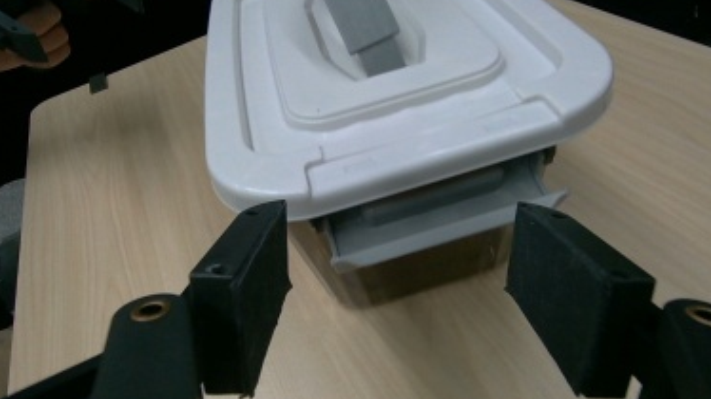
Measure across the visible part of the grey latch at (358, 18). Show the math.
Real size ≈ 2.4 cm
Edge pixels: (339, 28), (389, 4)
Size in the image = sqrt((389 - 339)^2 + (28 - 4)^2) = 55 px
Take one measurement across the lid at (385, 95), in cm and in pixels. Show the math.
Real size ≈ 16.9 cm
Edge pixels: (206, 95), (607, 95)
Size in the image = 607 - 206 = 401 px
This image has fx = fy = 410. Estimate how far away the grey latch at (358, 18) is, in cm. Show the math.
Distance from the camera = focal length * real size / size in the image = 410 * 2.4 / 55 = 17.9 cm
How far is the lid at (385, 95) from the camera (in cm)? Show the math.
Distance from the camera = focal length * real size / size in the image = 410 * 16.9 / 401 = 17.3 cm
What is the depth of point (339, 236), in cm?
16.2
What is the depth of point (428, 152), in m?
0.146
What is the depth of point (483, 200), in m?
0.160
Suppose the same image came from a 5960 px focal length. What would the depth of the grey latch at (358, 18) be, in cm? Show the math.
Distance from the camera = focal length * real size / size in the image = 5960 * 2.4 / 55 = 260.1 cm
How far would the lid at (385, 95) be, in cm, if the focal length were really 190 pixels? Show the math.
Distance from the camera = focal length * real size / size in the image = 190 * 16.9 / 401 = 8.0 cm
